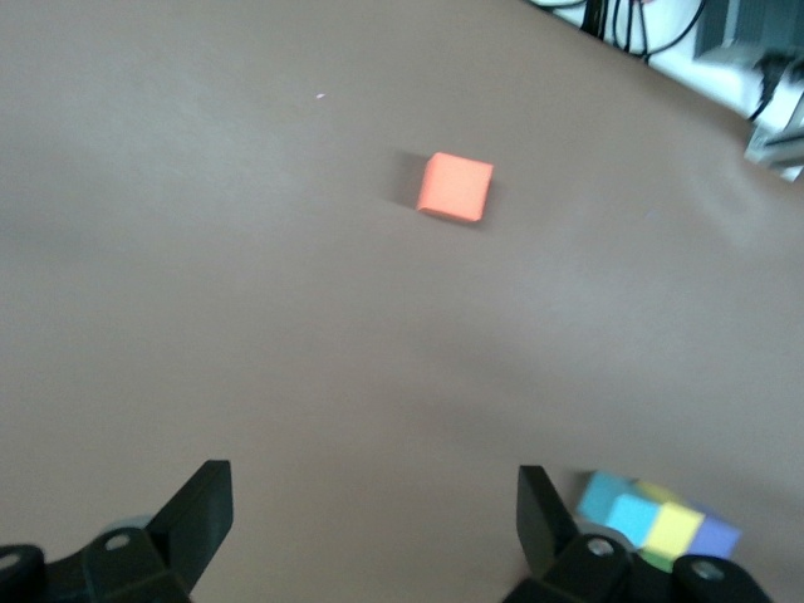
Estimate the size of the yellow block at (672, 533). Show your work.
Actual span: about 6.7 cm
Opposite edges: (662, 555), (685, 507)
Span in pixels = sqrt((685 - 662)^2 + (555 - 507)^2) = 53 px
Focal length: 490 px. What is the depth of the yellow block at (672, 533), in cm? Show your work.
Depth = focal length * actual span / span in pixels = 490 * 6.7 / 53 = 61.9 cm
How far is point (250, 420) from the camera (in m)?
0.586
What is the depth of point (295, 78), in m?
0.541
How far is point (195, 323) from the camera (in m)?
0.564
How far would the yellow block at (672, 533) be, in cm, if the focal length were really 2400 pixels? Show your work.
Depth = focal length * actual span / span in pixels = 2400 * 6.7 / 53 = 303.4 cm
